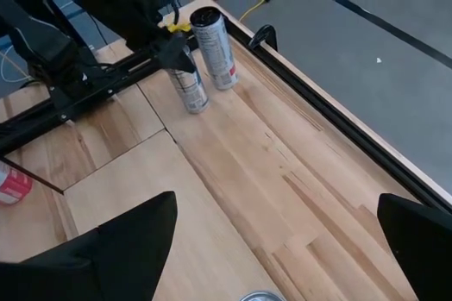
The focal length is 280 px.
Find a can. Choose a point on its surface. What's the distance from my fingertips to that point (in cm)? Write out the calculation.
Where the fingertips would meet: at (284, 203), depth ≈ 10.9 cm
Can: at (207, 17), depth ≈ 48.2 cm
Ahead = object depth − fingertip depth = 48.2 − 10.9 = 37.3 cm
Right of the fingertips ≈ -9.8 cm
Down from the fingertips ≈ -25.8 cm
Straight-line distance = √(ahead² + right² + down²) = √(37.3² + (-9.8)² + (-25.8)²) = 46.4 cm
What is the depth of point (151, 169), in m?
0.469
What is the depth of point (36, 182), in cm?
53.5
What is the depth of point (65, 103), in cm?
59.4
